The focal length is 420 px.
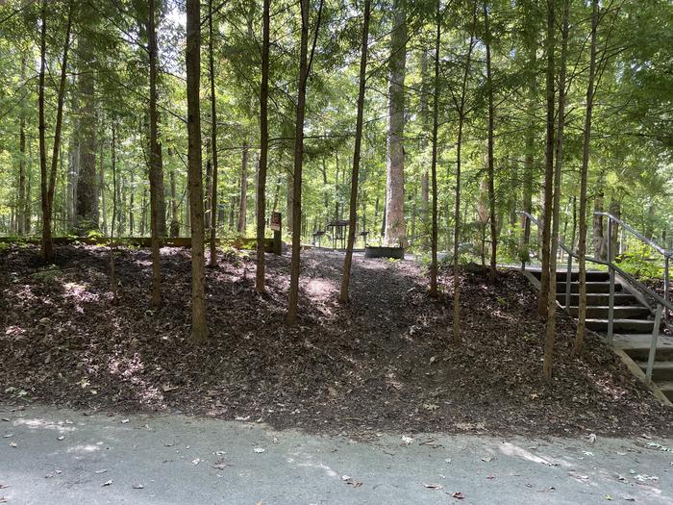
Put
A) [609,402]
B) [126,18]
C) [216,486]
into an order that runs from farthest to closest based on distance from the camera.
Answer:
[126,18] > [609,402] > [216,486]

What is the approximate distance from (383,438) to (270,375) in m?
1.61

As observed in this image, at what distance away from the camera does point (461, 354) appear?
5422mm

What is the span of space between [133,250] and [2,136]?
4.95 m

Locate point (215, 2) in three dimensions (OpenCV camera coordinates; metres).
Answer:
(-1.68, -3.47, 5.87)

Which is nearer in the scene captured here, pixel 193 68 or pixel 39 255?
pixel 193 68

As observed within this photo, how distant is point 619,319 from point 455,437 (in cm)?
406

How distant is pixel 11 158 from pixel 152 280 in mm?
11371

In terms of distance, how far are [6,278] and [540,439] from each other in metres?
7.29

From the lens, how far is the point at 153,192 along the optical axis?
5820mm

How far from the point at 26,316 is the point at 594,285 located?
843 cm

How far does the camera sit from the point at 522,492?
2.96m

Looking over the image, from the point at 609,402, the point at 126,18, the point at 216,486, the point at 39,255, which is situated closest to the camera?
the point at 216,486

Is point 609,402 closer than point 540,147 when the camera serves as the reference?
Yes

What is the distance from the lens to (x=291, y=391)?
464cm

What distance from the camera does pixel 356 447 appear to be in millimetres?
3590

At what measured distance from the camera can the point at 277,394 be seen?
14.9 feet

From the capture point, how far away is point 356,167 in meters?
5.77

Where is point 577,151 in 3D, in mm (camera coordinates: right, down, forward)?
(3314, -1389, 5809)

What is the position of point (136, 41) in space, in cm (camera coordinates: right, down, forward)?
(-249, -261, 524)

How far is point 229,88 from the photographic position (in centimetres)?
692

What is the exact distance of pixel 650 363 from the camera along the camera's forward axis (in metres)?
4.91

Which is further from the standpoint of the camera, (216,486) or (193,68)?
(193,68)
